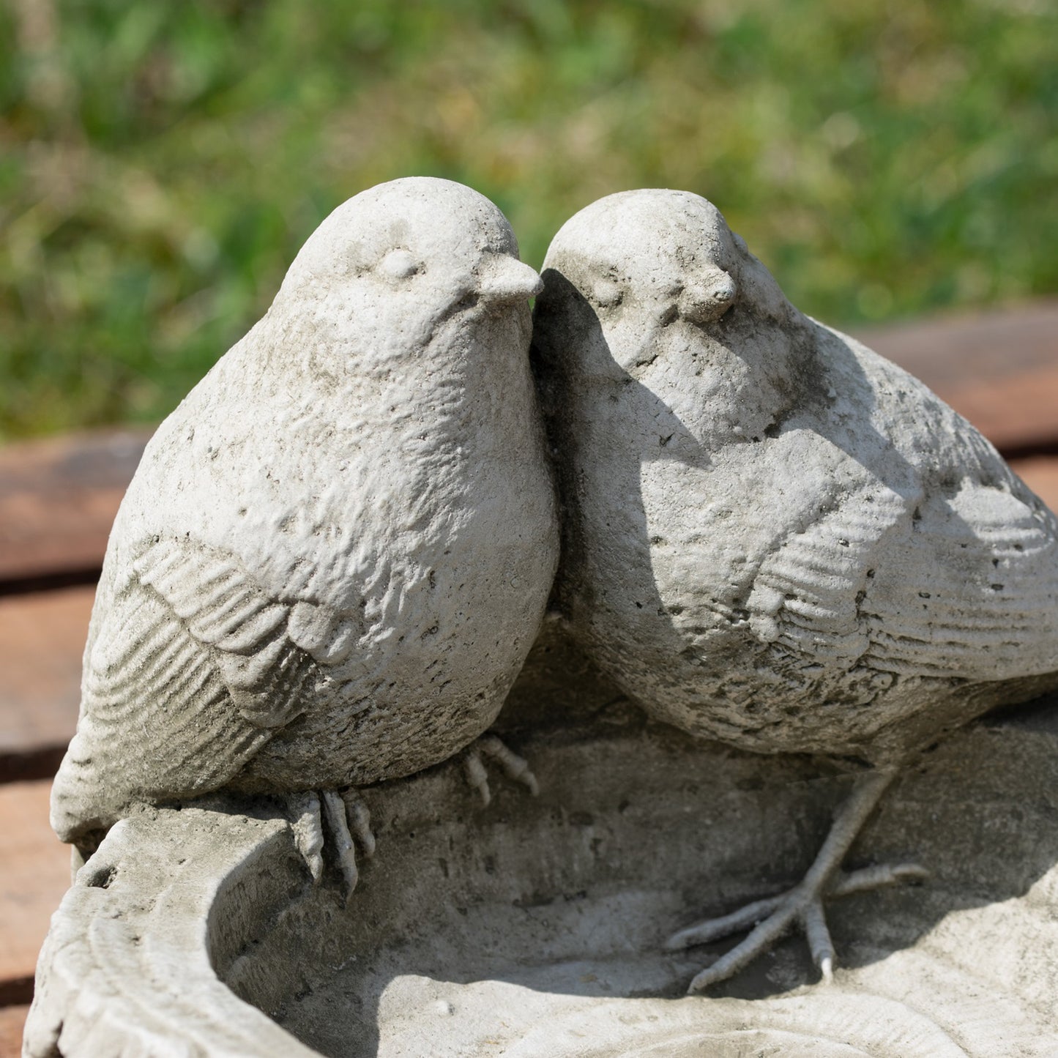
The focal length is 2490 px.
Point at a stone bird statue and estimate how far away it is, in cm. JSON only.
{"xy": [332, 537], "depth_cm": 41.7}
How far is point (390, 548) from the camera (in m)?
0.419
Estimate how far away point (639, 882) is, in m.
0.494
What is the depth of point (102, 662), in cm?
43.8
